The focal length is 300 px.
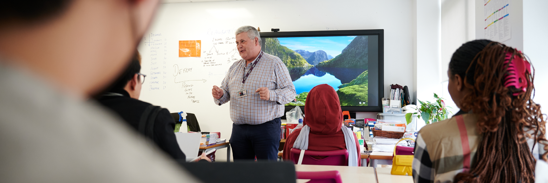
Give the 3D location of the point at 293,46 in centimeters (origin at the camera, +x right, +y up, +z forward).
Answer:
(25, 56, 371)

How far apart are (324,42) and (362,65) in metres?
0.54

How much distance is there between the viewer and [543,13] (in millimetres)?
1660

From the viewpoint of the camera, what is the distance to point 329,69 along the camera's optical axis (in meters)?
3.67

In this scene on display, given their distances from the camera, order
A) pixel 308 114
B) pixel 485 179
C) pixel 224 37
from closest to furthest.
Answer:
pixel 485 179 < pixel 308 114 < pixel 224 37

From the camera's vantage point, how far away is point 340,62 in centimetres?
364

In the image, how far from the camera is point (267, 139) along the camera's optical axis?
1952 mm

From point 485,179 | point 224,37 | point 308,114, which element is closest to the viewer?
point 485,179

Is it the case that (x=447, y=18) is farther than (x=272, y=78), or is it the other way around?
(x=447, y=18)

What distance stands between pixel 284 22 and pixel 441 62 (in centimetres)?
194

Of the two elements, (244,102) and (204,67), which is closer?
(244,102)

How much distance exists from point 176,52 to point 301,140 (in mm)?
2787

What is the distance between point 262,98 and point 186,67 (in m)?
2.47

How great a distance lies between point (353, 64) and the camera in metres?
3.58

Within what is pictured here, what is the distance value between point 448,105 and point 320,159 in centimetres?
221

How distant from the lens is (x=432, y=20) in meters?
3.47

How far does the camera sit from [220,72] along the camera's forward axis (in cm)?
391

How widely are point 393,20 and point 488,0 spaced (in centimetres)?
159

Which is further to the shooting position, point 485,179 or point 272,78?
point 272,78

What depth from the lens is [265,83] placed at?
6.56 feet

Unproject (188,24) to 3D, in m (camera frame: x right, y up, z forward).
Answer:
(-1.15, 0.91, 4.00)

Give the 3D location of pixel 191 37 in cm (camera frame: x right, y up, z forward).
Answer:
(-111, 72, 398)

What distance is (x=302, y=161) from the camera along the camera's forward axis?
170 cm
